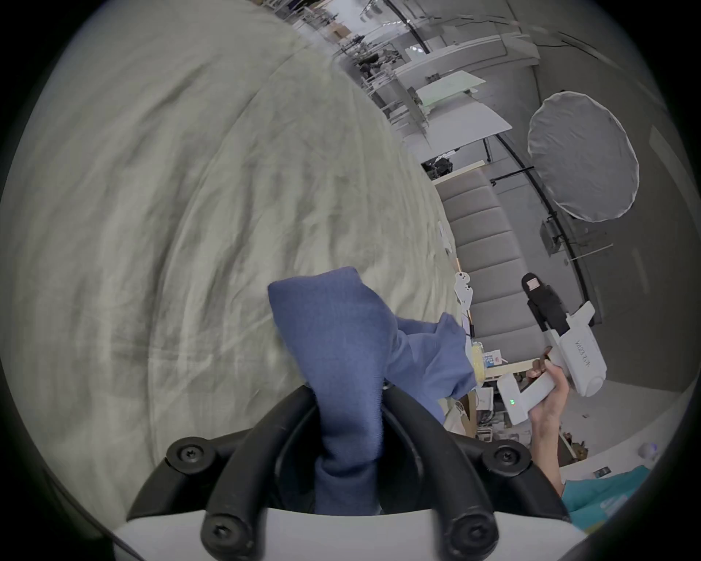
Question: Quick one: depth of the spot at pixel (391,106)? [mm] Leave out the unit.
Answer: 3507

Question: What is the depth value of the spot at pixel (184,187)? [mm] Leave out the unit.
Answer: 89

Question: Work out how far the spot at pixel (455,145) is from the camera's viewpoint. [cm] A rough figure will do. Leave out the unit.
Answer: 216

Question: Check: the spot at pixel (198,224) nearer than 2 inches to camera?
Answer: no

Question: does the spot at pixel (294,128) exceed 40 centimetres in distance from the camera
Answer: no

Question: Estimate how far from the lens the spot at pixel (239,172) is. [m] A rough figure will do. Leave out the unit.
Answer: 0.12

